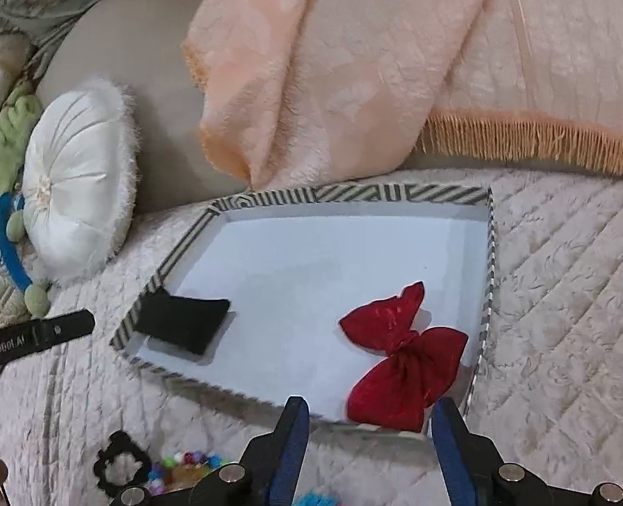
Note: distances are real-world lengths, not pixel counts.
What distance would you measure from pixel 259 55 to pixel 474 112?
259mm

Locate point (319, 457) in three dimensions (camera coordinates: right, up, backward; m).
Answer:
(0.001, -0.126, -0.188)

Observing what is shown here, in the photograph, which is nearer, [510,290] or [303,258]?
[510,290]

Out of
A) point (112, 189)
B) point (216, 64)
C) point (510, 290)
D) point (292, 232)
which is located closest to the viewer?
point (510, 290)

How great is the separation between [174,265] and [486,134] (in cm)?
37.6

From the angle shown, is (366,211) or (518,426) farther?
(366,211)

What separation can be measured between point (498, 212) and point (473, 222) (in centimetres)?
3.4

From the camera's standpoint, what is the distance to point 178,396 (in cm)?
26.6

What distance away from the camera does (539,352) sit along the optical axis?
7.30 inches

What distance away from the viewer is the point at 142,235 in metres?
0.567

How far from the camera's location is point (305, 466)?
0.187 meters

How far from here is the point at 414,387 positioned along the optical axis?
0.180 meters

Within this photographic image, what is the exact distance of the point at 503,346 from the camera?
0.200 m

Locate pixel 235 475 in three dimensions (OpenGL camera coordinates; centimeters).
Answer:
(-2.0, -5.2, -6.9)

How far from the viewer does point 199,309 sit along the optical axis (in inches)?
11.69

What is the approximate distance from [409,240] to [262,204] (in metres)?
0.186

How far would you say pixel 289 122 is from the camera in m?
0.437
